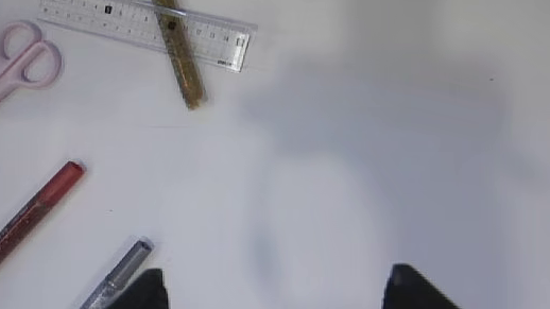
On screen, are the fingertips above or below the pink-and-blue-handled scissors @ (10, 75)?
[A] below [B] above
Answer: A
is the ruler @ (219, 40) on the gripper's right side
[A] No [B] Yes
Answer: A
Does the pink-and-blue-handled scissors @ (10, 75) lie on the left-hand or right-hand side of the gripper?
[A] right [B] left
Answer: B
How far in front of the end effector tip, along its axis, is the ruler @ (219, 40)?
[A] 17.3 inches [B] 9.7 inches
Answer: B
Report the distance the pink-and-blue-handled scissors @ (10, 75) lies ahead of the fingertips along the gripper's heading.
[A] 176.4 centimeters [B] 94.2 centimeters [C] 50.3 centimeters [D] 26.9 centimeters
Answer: D
